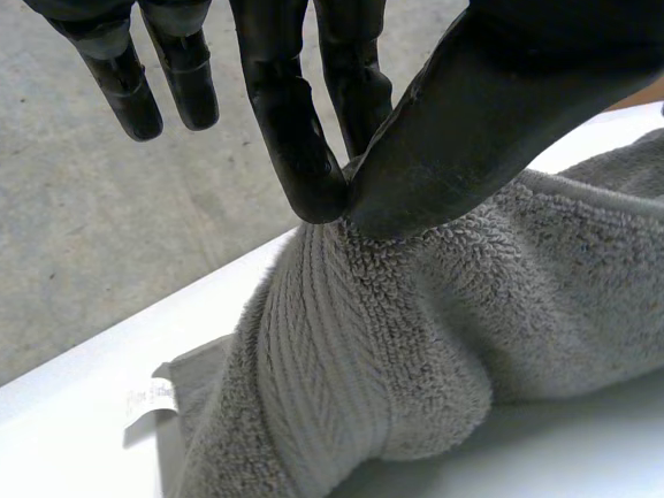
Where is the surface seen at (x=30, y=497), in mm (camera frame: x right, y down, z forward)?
(-216, 178, 319)

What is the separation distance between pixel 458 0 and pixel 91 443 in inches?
43.69

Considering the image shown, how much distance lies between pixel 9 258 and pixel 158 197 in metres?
0.205

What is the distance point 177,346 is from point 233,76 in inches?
18.35

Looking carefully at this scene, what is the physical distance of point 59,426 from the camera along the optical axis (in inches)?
15.99

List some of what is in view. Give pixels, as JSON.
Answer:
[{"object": "white label", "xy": [151, 400]}]

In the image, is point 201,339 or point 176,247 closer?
point 201,339

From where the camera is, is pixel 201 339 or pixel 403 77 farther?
pixel 403 77

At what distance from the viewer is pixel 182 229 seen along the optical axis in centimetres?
70.3

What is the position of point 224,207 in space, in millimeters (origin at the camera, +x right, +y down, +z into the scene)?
(-175, -68, 743)

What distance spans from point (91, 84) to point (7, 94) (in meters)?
0.100

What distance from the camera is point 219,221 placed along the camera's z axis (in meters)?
0.737

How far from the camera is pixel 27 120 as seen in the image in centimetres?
58.1

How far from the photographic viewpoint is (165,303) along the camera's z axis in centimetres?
66.3

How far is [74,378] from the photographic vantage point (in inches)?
19.80

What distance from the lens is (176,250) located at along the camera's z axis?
2.289 feet

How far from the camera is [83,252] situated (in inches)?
24.53

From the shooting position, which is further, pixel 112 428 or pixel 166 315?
pixel 166 315
